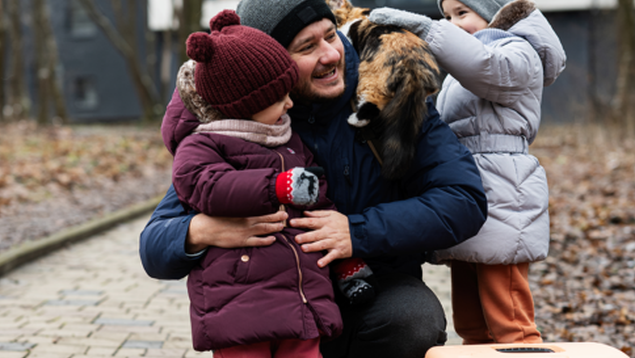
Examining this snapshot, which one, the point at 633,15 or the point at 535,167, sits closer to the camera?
the point at 535,167

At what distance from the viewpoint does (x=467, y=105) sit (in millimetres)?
3649

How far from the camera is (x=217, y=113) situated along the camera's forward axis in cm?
317

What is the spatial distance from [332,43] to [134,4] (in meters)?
25.8

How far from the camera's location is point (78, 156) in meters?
16.1

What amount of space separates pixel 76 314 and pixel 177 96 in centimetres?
342

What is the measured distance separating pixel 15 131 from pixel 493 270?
1860 centimetres

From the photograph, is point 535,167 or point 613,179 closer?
point 535,167

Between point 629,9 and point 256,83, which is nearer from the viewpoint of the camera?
point 256,83

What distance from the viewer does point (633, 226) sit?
9.73 m

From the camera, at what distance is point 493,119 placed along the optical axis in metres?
3.60

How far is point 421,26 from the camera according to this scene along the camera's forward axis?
10.8 ft

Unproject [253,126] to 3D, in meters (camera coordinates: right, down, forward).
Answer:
(-0.21, -0.17, 3.13)

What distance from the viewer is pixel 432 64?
3.26 meters

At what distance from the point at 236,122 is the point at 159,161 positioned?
14349mm

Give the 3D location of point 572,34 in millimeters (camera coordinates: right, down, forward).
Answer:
(9671, -5465, 36578)

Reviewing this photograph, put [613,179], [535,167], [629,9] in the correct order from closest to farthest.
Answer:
[535,167] < [613,179] < [629,9]

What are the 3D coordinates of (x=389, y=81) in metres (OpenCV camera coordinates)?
(0.24, -0.32, 3.22)

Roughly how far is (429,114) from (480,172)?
1.18 feet

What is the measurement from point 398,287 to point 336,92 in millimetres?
724

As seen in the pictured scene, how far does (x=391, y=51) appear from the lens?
3256 mm

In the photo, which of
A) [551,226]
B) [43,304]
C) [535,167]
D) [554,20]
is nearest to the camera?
[535,167]

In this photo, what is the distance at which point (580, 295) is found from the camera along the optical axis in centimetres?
682
